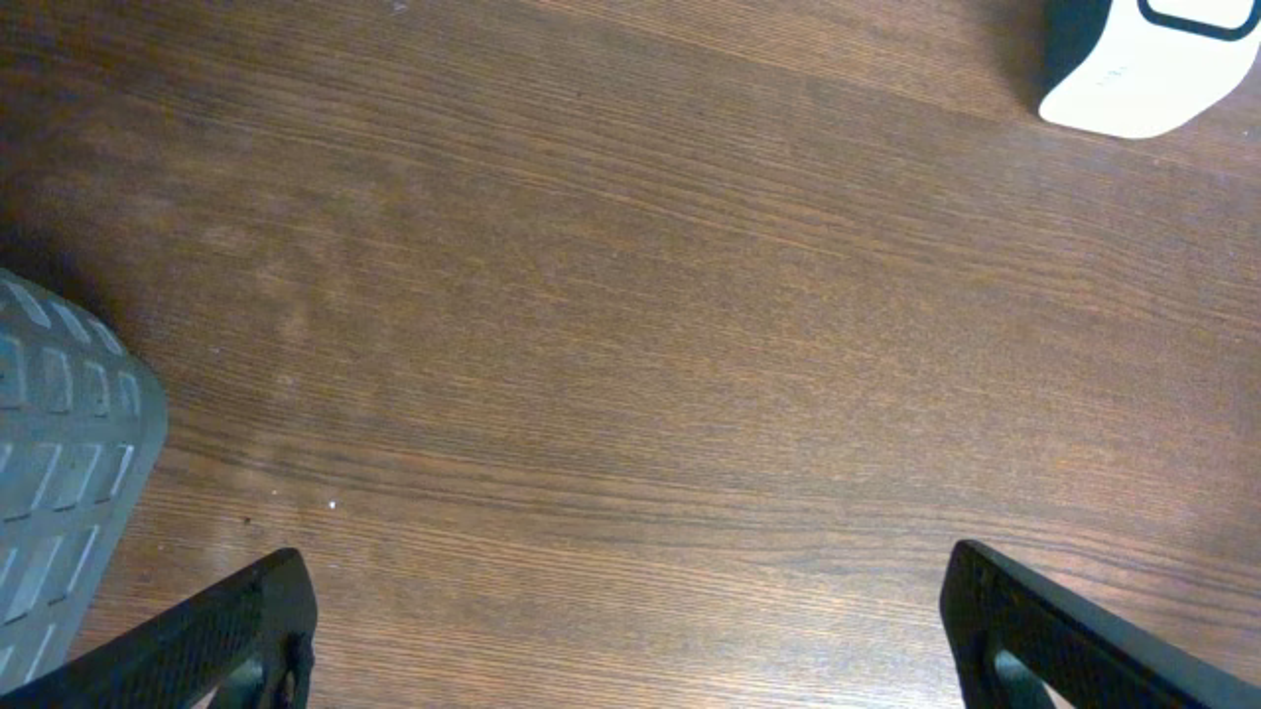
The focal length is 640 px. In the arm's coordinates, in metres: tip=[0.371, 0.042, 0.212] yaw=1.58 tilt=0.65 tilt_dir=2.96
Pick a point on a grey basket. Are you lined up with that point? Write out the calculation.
Grey basket: at (81, 392)
Going straight down, the gripper lands at: (564, 503)
Gap right in the picture ~ -0.164 m
Gap up in the picture ~ 0.039 m
Picture right, in the arm's axes = (cos(yaw), sin(yaw)) = (cos(1.58), sin(1.58)) = (-0.009, 1.000)
Picture up, in the arm's axes = (-sin(yaw), cos(yaw)) = (-1.000, -0.009)
Move = gap right * picture right + gap up * picture up = -0.164 * (-0.009, 1.000) + 0.039 * (-1.000, -0.009) = (-0.038, -0.164) m
Goal = tip + move = (0.371, 0.042) + (-0.038, -0.164) = (0.333, -0.122) m
Distance to move = sqrt((-0.038)**2 + (-0.164)**2) = 0.168 m
Lined up (within 0.02 m)? 0.168 >= 0.02, so no
